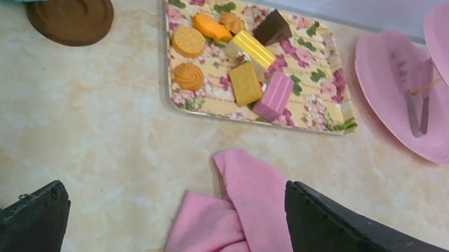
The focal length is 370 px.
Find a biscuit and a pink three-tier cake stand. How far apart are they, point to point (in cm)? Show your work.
Biscuit: pixel (189, 41), depth ≈ 50.9 cm
Pink three-tier cake stand: pixel (447, 78), depth ≈ 51.1 cm
Offset across the image ≈ 36.3 cm
Depth offset = 51.1 − 50.9 = 0.2 cm
Straight-line distance = √(offset across the image² + depth offset²) = √(36.3² + 0.2²) = 36.3 cm
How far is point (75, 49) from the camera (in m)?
0.461
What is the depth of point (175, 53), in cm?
50.8
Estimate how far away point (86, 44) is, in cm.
46.8
